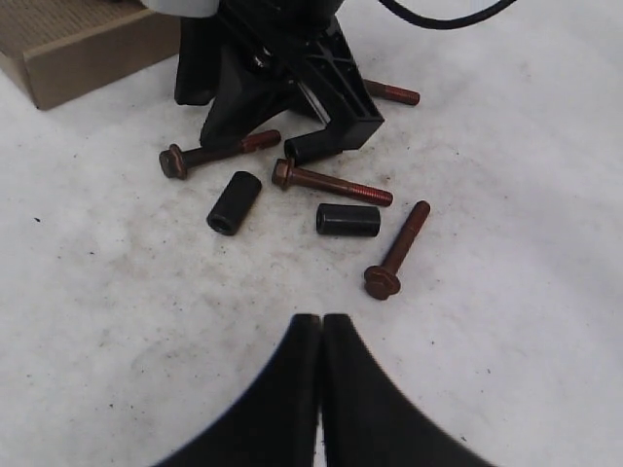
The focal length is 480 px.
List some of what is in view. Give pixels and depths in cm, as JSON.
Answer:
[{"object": "sleeve", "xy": [347, 218], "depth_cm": 26.7}, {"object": "bolt", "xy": [396, 250], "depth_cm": 26.9}]

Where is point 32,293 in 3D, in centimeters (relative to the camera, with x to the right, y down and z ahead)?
(-12.9, 3.7, 22.4)

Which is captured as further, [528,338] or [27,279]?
[528,338]

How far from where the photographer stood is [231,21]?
0.709ft

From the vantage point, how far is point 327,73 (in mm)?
201

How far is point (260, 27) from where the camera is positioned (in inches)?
7.78

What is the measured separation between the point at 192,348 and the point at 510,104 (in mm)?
293

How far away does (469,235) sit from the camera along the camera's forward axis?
0.972ft

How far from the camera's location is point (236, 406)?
0.08 metres

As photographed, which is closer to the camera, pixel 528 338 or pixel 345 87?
pixel 345 87

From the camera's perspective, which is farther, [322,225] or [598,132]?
[598,132]

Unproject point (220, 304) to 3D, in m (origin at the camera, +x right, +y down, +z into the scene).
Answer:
(-0.046, 0.046, 0.240)

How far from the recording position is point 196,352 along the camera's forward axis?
0.23 metres

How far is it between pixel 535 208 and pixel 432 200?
0.07m

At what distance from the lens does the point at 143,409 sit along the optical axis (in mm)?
209

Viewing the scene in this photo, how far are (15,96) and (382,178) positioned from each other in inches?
8.72

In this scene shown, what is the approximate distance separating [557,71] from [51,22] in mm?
385

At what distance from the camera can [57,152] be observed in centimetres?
26.6
